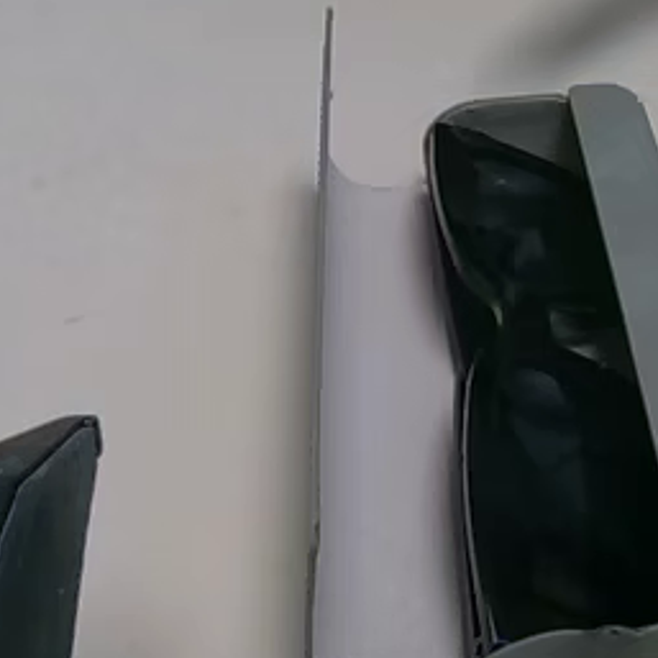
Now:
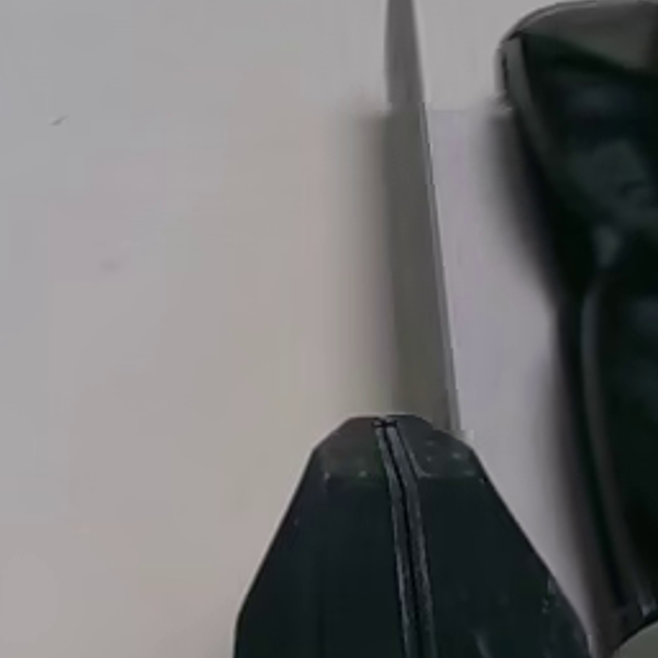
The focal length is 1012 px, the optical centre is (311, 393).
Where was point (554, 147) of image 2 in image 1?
[460, 231]
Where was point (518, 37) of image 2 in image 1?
[436, 128]
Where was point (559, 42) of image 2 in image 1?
[476, 133]
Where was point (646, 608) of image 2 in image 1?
[495, 638]
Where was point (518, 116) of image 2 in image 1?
[432, 199]
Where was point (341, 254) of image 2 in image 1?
[277, 318]
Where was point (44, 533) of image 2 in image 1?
hidden
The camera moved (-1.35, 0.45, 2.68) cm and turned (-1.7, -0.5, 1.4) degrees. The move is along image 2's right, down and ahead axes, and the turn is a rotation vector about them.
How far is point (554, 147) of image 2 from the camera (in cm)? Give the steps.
Match in image 1: (460, 231)
Lens distortion: small
Corrected for the turn = (460, 231) rotated by (1.7, 0.5, -1.4) degrees = (465, 196)
Parallax in x = 465 - 554 = -89 px
Pixels from centre = 465 - 311 = 154 px
Depth = (focal length * move right - pixels from centre * move ahead) / parallax = (1012 * (-1.35) - 154 * 2.68) / (-89) = (-1366.2 - 412.72) / (-89) = -1778.92 / (-89) = 20.0 cm
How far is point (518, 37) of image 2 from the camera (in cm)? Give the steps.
Match in image 1: (436, 128)
Lens distortion: small
Corrected for the turn = (436, 128) rotated by (1.7, 0.5, -1.4) degrees = (439, 92)
Parallax in x = 439 - 518 = -79 px
Pixels from centre = 439 - 311 = 128 px
Depth = (focal length * move right - pixels from centre * move ahead) / parallax = (1012 * (-1.35) - 128 * 2.68) / (-79) = (-1366.2 - 343.04) / (-79) = -1709.24 / (-79) = 21.6 cm
